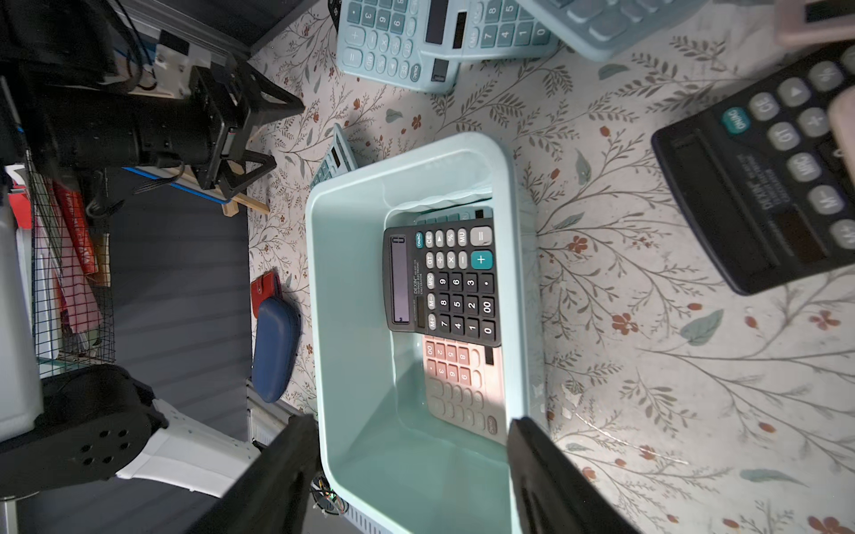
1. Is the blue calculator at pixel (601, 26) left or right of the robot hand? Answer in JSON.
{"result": "right"}
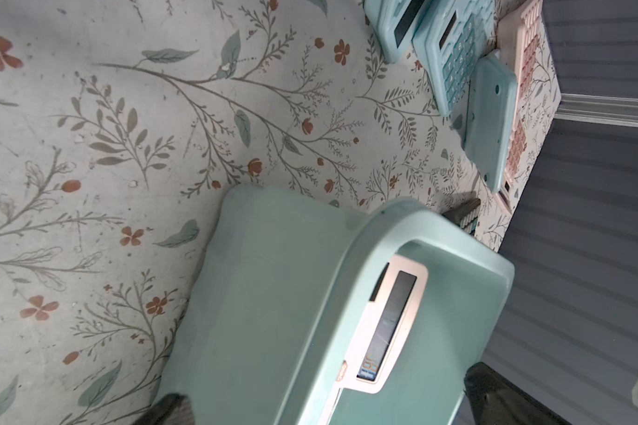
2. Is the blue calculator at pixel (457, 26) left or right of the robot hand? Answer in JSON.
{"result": "right"}
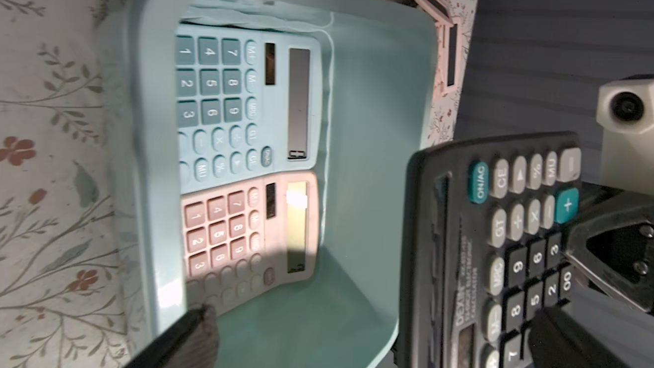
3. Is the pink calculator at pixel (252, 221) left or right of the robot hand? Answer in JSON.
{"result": "left"}
